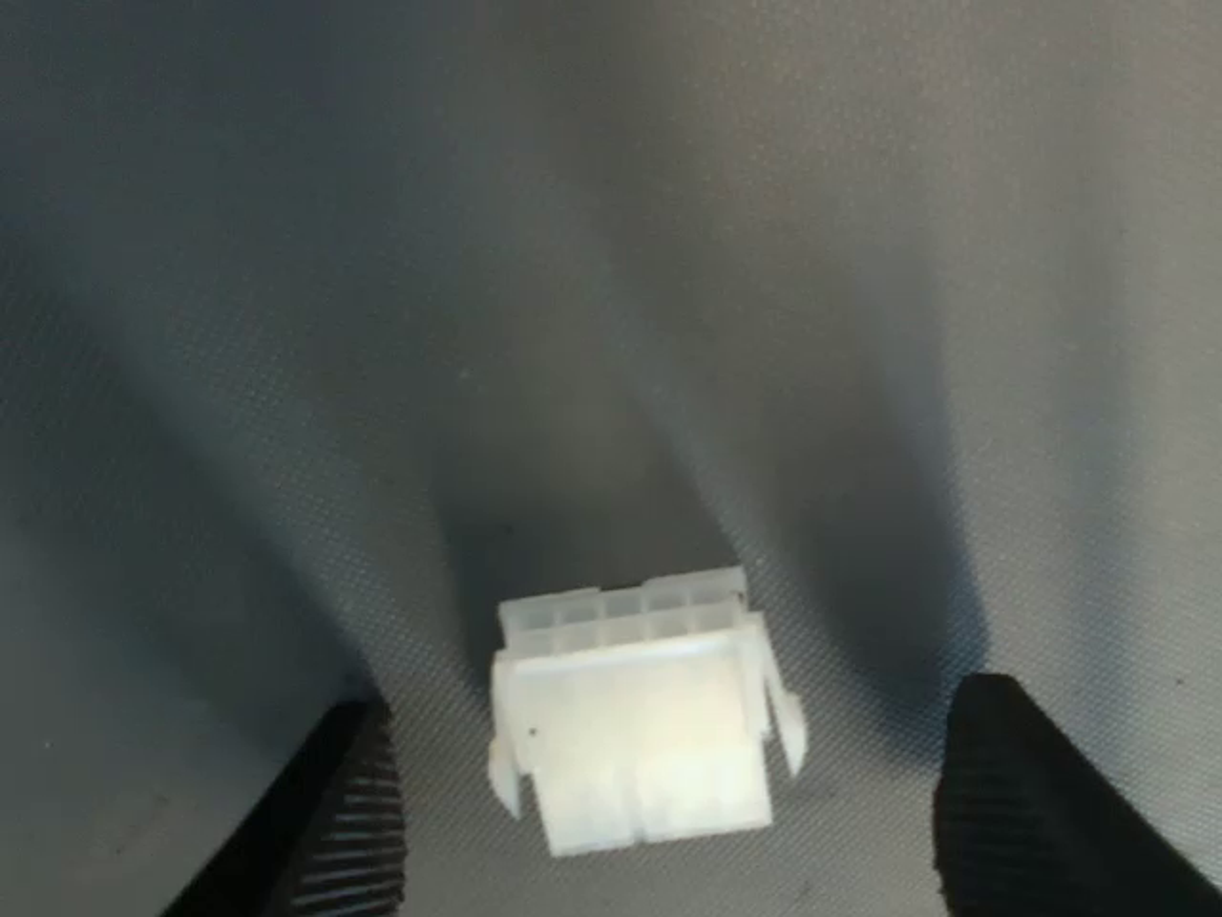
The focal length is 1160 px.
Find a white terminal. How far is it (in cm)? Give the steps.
Pixel: (634, 713)
Opposite edges: (495, 734), (789, 691)
Size in pixels = √((789 − 495)² + (734 − 691)²) = 297 px
Real size ≈ 3.0 cm
Depth = focal length × real size / size in pixels = 1160 × 3.0 / 297 = 11.7 cm
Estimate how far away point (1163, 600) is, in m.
0.123
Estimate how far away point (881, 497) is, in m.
0.115
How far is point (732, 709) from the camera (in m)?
0.113
